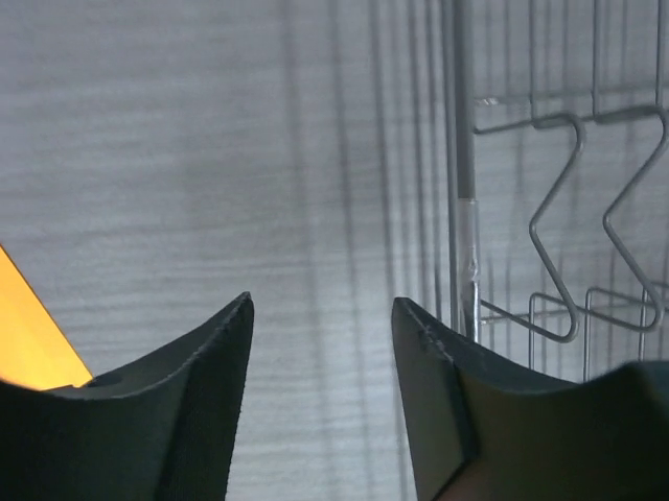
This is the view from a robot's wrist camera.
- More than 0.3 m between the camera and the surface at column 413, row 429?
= no
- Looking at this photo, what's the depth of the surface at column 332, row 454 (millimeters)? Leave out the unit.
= 251
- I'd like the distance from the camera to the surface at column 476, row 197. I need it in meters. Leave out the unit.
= 0.224
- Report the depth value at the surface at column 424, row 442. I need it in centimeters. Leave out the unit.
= 10.2
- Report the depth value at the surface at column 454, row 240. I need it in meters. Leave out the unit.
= 0.228
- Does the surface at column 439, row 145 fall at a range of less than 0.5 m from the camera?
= yes
